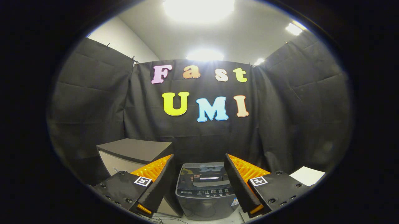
<question>Tell me how far into the scene pixel (216, 81) sits, measured from the camera. Use cm.</question>
<answer>122.1 cm</answer>
<question>what depth is pixel (238, 75) at
Use cm.</question>
<answer>128.7 cm</answer>
<question>Quick one: depth of the dark grey top-loading washing machine at (204, 191) (cm)?</question>
<answer>37.9 cm</answer>
<question>How far back from the lens is pixel (251, 82) (cm)?</question>
<answer>127.3 cm</answer>
